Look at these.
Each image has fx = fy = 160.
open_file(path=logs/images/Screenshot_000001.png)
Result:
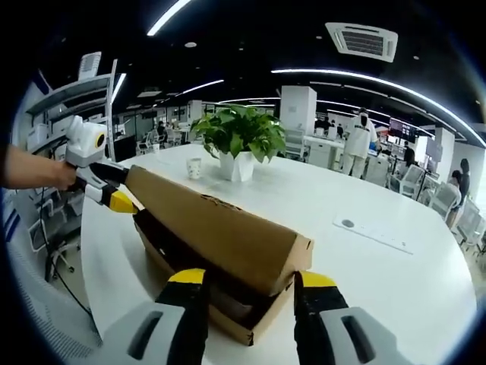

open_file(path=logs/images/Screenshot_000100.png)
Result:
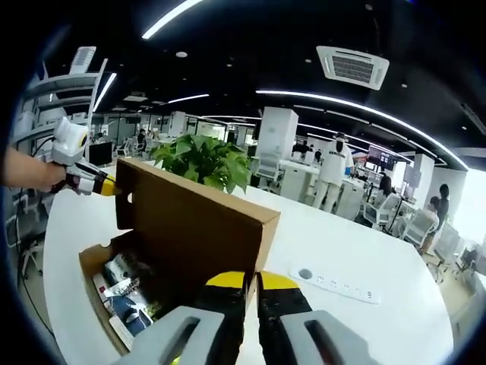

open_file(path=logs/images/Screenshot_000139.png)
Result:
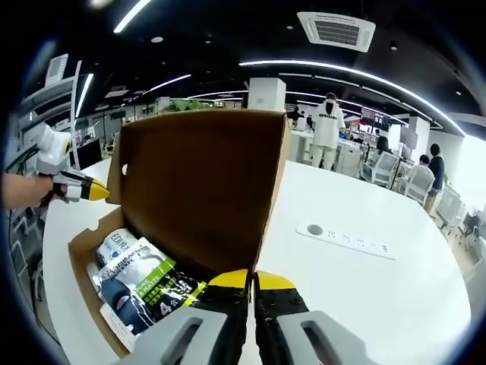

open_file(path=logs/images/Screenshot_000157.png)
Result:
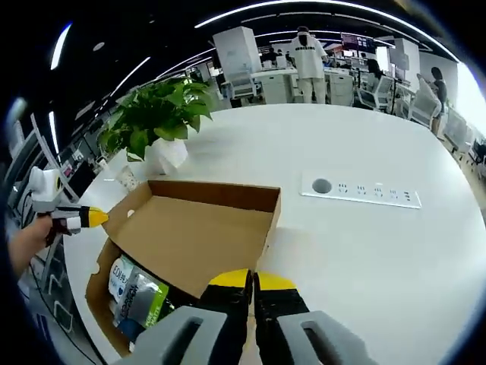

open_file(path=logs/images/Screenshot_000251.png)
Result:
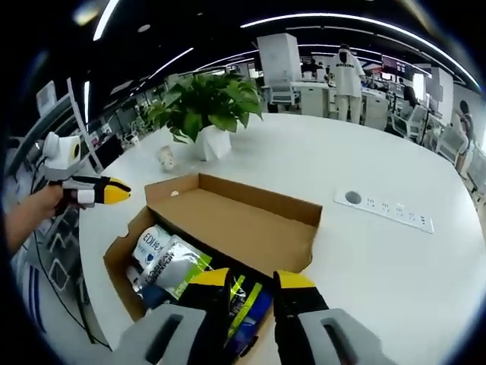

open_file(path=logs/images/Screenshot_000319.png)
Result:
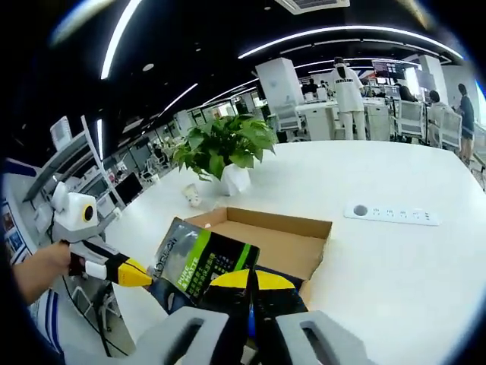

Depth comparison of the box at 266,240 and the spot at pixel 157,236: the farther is the spot at pixel 157,236.
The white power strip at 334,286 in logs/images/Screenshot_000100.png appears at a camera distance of 13.4 inches.
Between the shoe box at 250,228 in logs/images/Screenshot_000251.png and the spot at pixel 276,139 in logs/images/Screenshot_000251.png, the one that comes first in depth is the shoe box at 250,228 in logs/images/Screenshot_000251.png.
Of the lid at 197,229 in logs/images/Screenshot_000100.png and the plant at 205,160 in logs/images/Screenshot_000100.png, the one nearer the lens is the lid.
